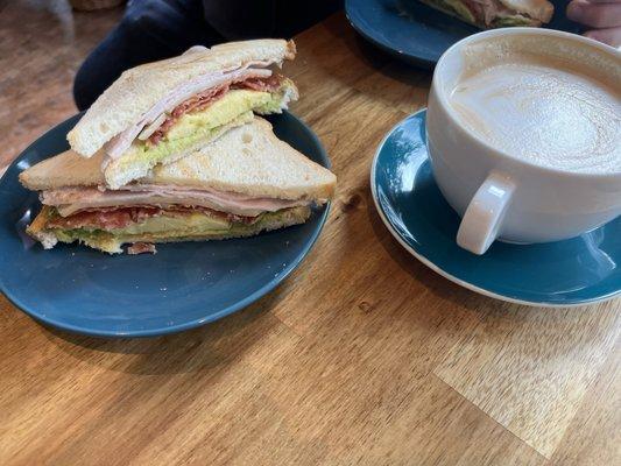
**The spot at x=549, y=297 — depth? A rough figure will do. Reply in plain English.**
15 inches, roughly.

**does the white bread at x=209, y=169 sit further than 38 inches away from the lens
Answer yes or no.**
No.

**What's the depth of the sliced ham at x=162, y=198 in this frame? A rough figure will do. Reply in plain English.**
I'd say 17 inches.

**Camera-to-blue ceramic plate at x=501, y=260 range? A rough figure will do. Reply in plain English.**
About 16 inches from the camera.

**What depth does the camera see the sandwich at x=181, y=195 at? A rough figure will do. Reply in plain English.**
I'd estimate 17 inches.

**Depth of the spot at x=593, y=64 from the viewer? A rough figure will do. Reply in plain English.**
That's 17 inches.

